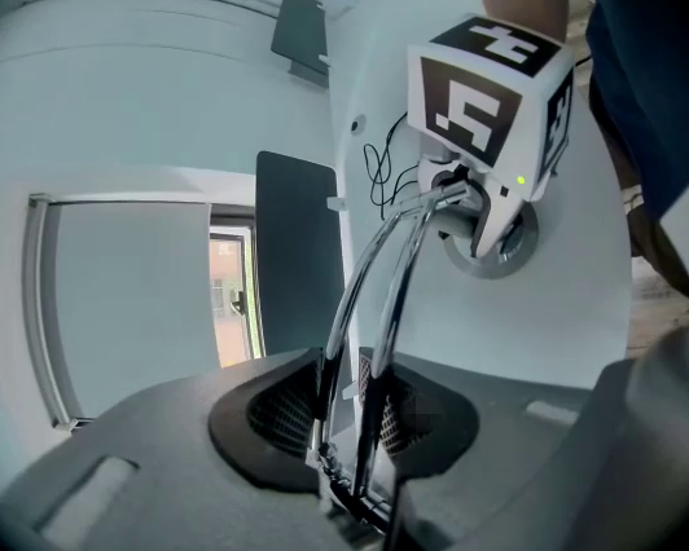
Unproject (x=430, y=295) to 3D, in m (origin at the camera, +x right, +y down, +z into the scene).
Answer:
(0.174, 0.043, 0.379)

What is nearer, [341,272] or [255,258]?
[255,258]

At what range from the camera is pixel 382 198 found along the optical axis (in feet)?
1.480

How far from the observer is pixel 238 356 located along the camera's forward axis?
893 millimetres

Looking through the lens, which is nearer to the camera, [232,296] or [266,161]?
[266,161]

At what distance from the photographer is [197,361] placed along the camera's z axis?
51.5cm

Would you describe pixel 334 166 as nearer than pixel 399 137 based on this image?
No

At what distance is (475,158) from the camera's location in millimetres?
90

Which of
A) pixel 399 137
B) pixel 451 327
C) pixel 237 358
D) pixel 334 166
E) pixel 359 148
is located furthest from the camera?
pixel 237 358

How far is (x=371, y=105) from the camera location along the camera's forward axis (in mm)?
450

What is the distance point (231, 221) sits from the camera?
0.650 metres

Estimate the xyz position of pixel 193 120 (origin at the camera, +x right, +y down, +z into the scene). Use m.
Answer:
(-0.423, -0.417, 0.360)

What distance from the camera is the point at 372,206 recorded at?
486 millimetres

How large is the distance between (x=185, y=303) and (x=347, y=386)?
550 millimetres

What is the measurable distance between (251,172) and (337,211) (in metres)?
0.264

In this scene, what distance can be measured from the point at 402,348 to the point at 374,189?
40.2 centimetres

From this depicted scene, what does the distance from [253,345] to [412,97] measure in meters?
1.095

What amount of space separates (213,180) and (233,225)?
23.8 cm

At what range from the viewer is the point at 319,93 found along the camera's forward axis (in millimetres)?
607

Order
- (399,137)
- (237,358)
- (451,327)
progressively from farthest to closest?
(237,358)
(399,137)
(451,327)

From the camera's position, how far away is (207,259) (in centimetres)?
55.2

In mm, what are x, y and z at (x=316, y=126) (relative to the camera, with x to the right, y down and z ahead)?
(-104, -549, 595)

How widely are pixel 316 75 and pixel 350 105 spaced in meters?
0.276
